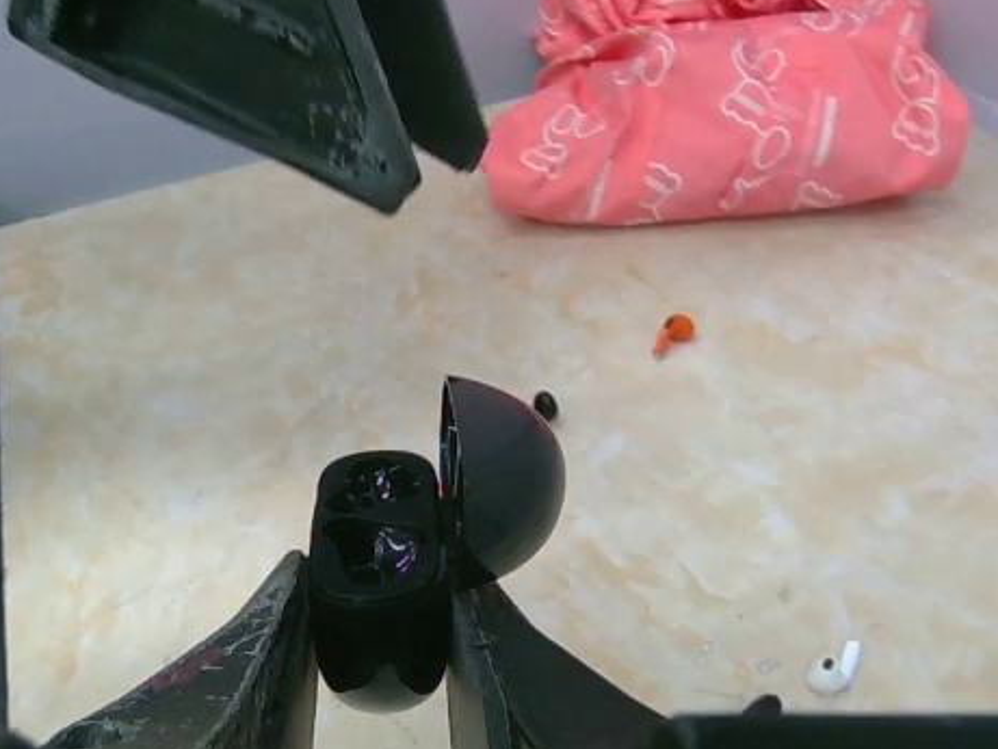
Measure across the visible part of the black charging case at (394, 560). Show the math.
Physical size ≈ 5.1 cm
Opposite edges: (319, 662), (513, 399)
Size in pixels = √((513 − 319)² + (662 − 399)²) = 327 px
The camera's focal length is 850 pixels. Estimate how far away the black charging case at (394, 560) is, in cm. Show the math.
Depth = focal length × physical size / size in pixels = 850 × 5.1 / 327 = 13.3 cm
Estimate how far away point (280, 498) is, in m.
0.433
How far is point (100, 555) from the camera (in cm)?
41.8
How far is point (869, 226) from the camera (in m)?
0.546
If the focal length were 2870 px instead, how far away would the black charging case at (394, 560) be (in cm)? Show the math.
Depth = focal length × physical size / size in pixels = 2870 × 5.1 / 327 = 44.8 cm
